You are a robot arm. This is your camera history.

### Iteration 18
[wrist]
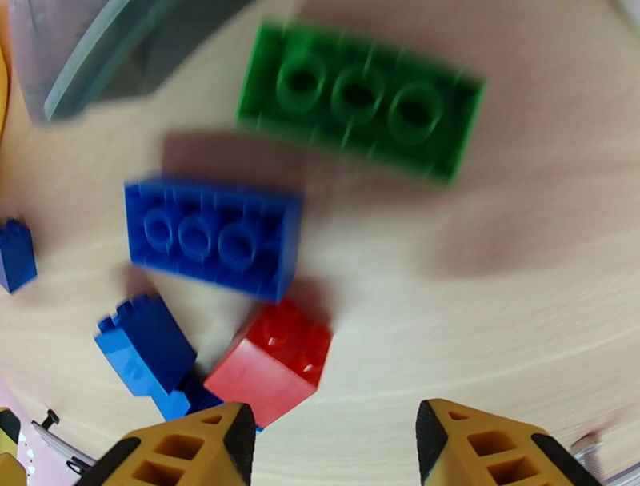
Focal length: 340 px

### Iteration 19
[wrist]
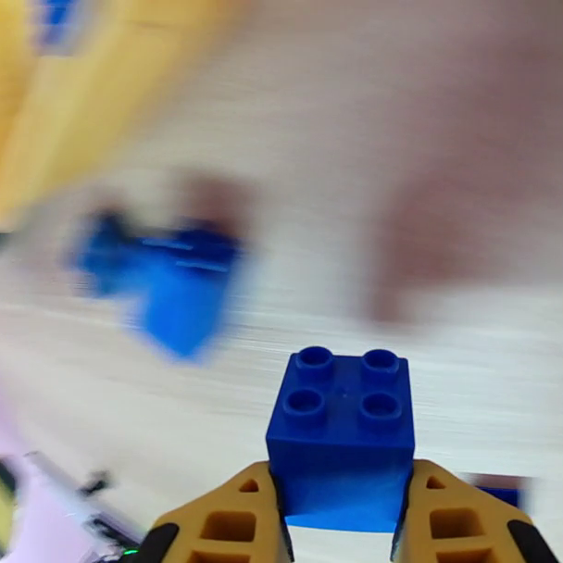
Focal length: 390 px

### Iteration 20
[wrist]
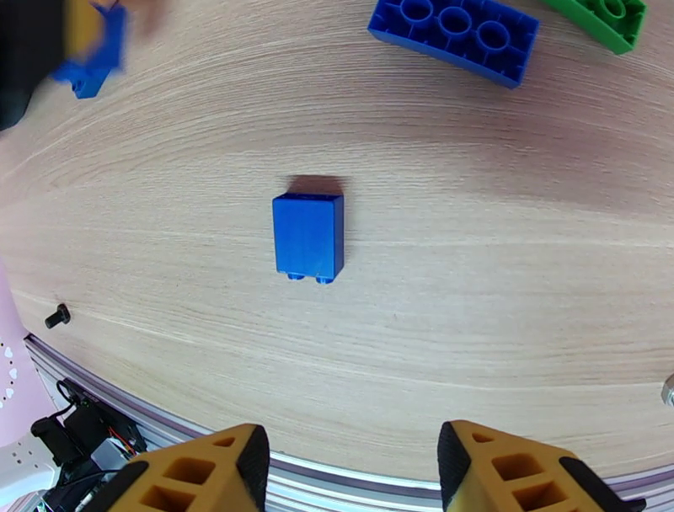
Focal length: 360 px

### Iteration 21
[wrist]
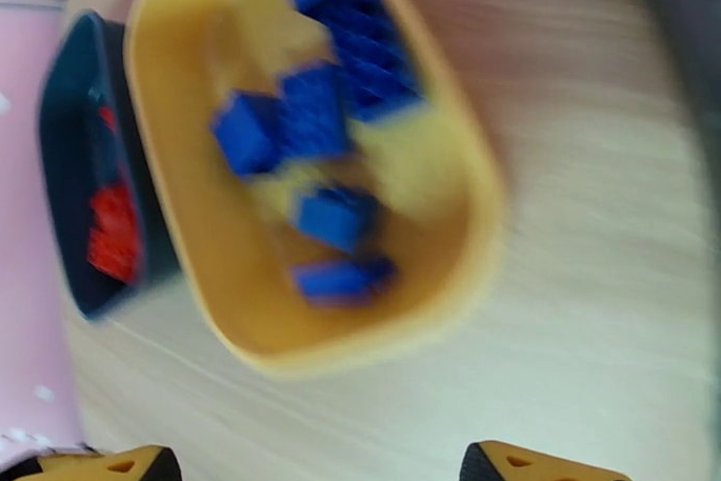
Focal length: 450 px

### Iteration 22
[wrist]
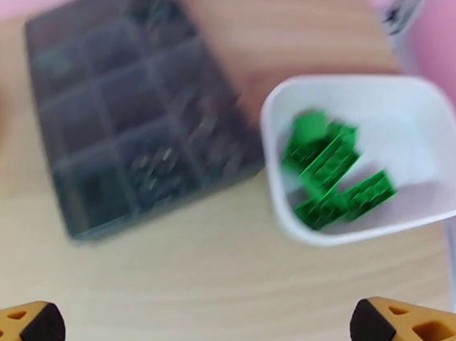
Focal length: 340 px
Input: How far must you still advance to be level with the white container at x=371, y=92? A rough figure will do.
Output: about 28 centimeters
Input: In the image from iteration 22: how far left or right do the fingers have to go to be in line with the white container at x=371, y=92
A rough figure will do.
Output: 19 centimeters right
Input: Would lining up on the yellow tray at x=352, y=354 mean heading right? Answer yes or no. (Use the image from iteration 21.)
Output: yes
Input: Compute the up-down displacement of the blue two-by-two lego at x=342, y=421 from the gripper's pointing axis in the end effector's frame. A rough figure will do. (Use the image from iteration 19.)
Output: 2 centimeters up
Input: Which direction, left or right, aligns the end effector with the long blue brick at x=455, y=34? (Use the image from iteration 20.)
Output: right
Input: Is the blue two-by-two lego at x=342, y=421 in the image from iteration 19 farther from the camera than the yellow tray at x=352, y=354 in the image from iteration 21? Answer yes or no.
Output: no
